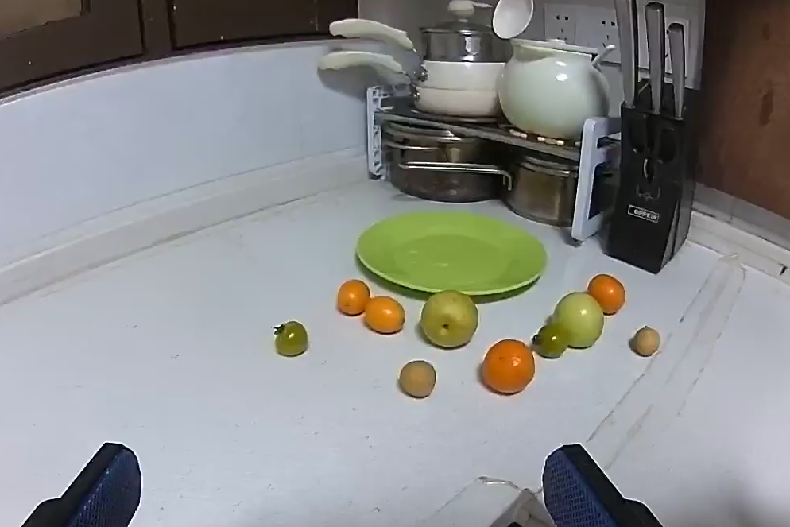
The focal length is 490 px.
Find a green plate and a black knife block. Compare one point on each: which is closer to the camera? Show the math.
Green plate: pixel (451, 254), depth ≈ 56.9 cm
Black knife block: pixel (650, 183), depth ≈ 48.9 cm
Compare the depths: 48.9 < 56.9
Answer: black knife block
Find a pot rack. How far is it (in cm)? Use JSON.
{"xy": [588, 166], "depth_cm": 51.8}
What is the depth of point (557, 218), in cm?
64.6
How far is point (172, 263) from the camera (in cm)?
59.2
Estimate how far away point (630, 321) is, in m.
0.44
